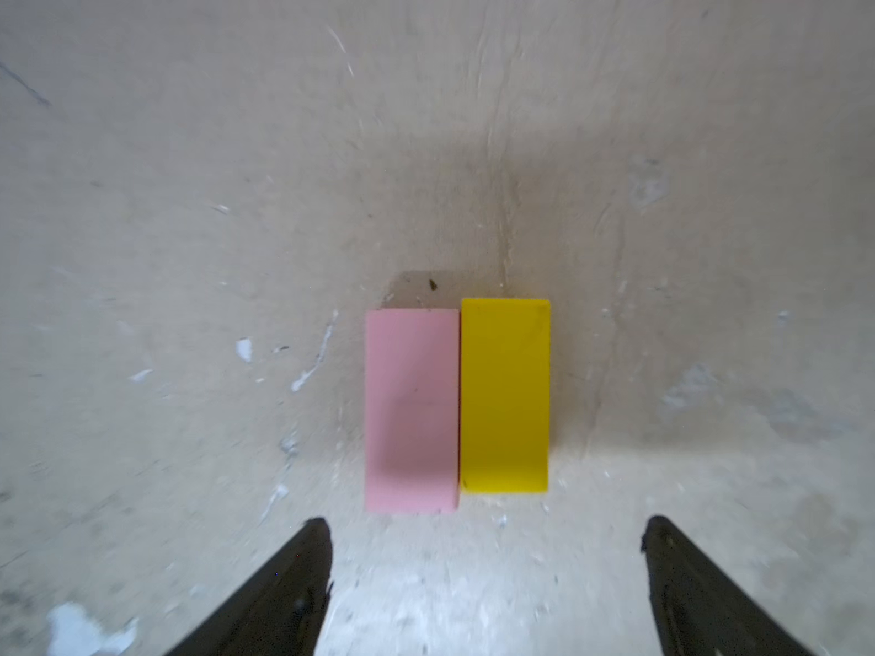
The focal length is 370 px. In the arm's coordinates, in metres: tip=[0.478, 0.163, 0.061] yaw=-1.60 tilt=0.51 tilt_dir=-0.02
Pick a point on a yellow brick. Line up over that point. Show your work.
Yellow brick: at (505, 396)
Going straight down, the gripper lands at: (482, 502)
Error right in the image ≈ 0.007 m
Error up in the image ≈ 0.032 m
Image right, in the arm's axes = (cos(yaw), sin(yaw)) = (cos(-1.60), sin(-1.60)) = (-0.029, -1.000)
Image up, in the arm's axes = (-sin(yaw), cos(yaw)) = (1.000, -0.029)
Move = error right · image right + error up · image up = 0.007 · (-0.029, -1.000) + 0.032 · (1.000, -0.029) = (0.032, -0.008) m
New position = tip + move = (0.478, 0.163) + (0.032, -0.008) = (0.510, 0.155) m
Length of the move = √(0.032² + (-0.008)²) = 0.033 m
Lined up to begin with (within 0.02 m)? 0.033 ≥ 0.02, so no
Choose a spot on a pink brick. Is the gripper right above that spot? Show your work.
Pink brick: at (412, 409)
Going straight down, the gripper lands at: (482, 502)
Error right in the image ≈ -0.022 m
Error up in the image ≈ 0.028 m
Image right, in the arm's axes = (cos(yaw), sin(yaw)) = (cos(-1.60), sin(-1.60)) = (-0.029, -1.000)
Image up, in the arm's axes = (-sin(yaw), cos(yaw)) = (1.000, -0.029)
Move = error right · image right + error up · image up = -0.022 · (-0.029, -1.000) + 0.028 · (1.000, -0.029) = (0.029, 0.021) m
New position = tip + move = (0.478, 0.163) + (0.029, 0.021) = (0.507, 0.184) m
Length of the move = √(0.029² + 0.021²) = 0.036 m
Lined up (within 0.02 m)? 0.036 ≥ 0.02, so no
